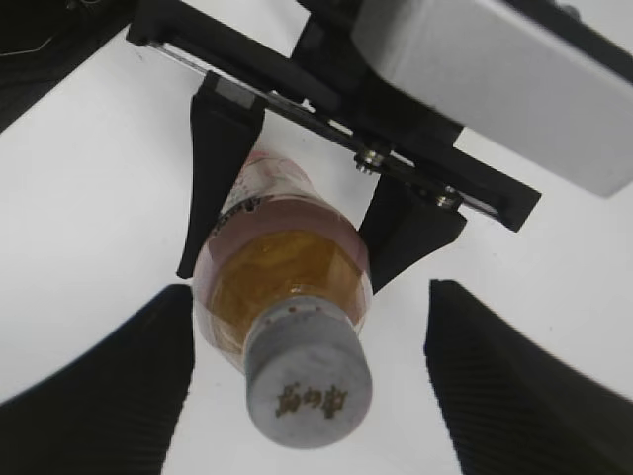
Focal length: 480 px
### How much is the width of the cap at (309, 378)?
Approx. 2.6 centimeters

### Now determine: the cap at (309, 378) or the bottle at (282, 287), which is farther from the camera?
The bottle

